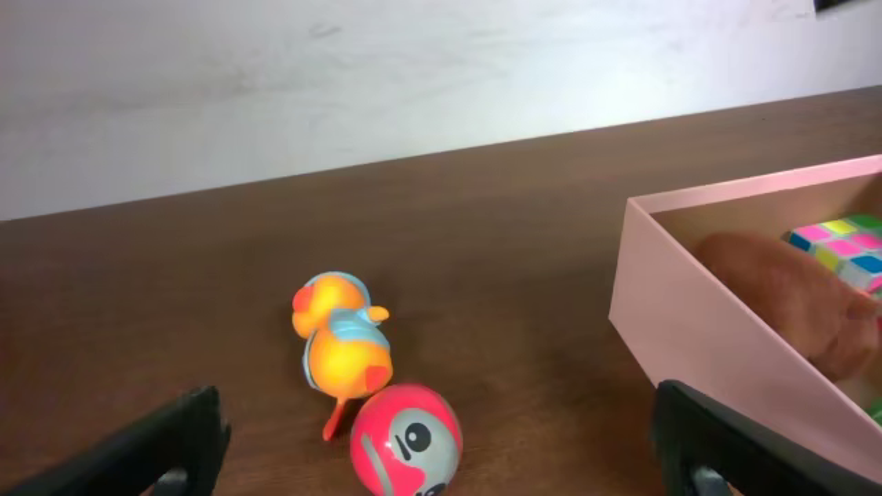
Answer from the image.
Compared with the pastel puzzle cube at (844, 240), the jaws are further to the left in the image.
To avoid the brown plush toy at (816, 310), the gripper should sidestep left.
